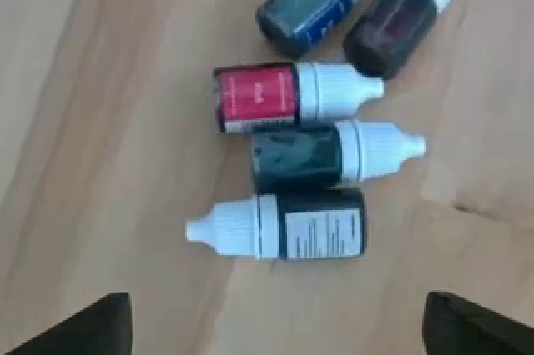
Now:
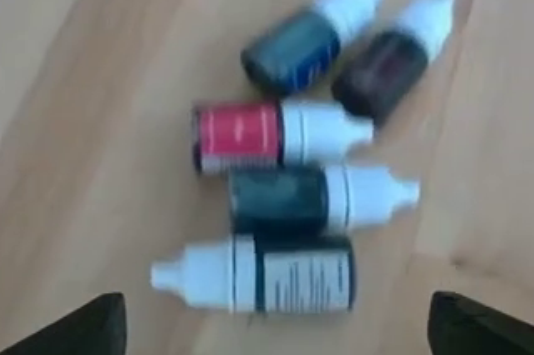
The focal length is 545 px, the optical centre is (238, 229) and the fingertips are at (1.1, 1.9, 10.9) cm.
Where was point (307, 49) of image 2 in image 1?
[320, 5]
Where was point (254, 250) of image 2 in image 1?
[276, 208]
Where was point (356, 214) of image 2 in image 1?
[367, 168]
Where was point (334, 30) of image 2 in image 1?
out of view
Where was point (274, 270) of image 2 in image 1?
[295, 226]
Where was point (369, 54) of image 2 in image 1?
[380, 7]
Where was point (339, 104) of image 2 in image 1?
[350, 65]
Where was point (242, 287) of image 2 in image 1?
[268, 240]
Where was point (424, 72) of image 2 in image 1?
[434, 20]
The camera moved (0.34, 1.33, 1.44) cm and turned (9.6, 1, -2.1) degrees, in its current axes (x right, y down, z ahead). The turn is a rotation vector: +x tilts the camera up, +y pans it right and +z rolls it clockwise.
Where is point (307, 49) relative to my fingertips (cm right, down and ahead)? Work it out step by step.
Match in image 1: (320, 5)
Lens distortion: small
Without the rotation = (320, 5) rotated by (-9.6, -1, 2.1) degrees = (312, 109)
Shift in y = 109 - 49 = 60 px
Pixels from centre = 109 - 229 = -120 px
Depth = (focal length · move down - pixels from centre · move ahead) / shift = (545 · 1.33 - (-120) · 1.44) / 60 = (724.85 - (-172.8)) / 60 = 897.65 / 60 = 15.0 cm
Right of the camera = (x - centre x) · depth / focal length = (307 - 238) · 15.0 / 545 = 1.9 cm
Down from the camera = (y - centre y) · depth / focal length = (49 - 229) · 15.0 / 545 = -5.0 cm
From the fingertips = (right, down, depth) - fingertips = (1.9, -5.0, 15.0) - (1.1, 1.9, 10.9) = (0.8, -6.9, 4.1) cm
Between the fingers? no
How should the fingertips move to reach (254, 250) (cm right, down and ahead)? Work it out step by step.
Match in image 1: (276, 208)
Lens distortion: small
Without the rotation = (276, 208) rotated by (-9.6, -1, 2.1) degrees = (266, 301)
Shift in y = 301 - 250 = 51 px
Pixels from centre = 301 - 229 = 72 px
Depth = (focal length · move down - pixels from centre · move ahead) / shift = (545 · 1.33 - 72 · 1.44) / 51 = (724.85 - 103.68) / 51 = 621.17 / 51 = 12.2 cm
Right of the camera = (x - centre x) · depth / focal length = (254 - 238) · 12.2 / 545 = 0.4 cm
Down from the camera = (y - centre y) · depth / focal length = (250 - 229) · 12.2 / 545 = 0.5 cm
From the fingertips = (right, down, depth) - fingertips = (0.4, 0.5, 12.2) - (1.1, 1.9, 10.9) = (-0.7, -1.4, 1.3) cm
Between the fingers? no
